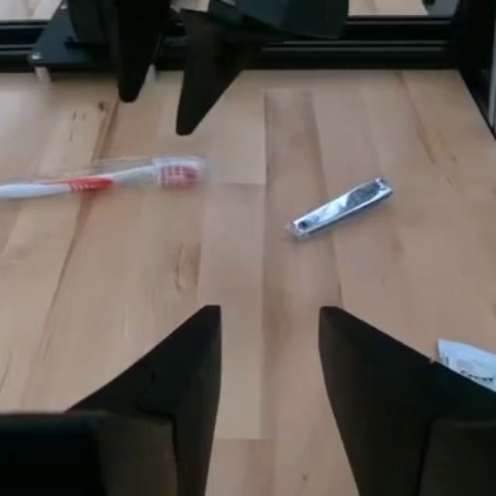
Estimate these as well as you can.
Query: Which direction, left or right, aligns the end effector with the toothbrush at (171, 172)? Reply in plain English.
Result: In this image, the toothbrush at (171, 172) sits on the gripper's left.
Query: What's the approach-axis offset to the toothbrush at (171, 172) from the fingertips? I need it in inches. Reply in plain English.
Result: Along where the gripper points, the separation between its tips and the toothbrush at (171, 172) is 9.9 inches.
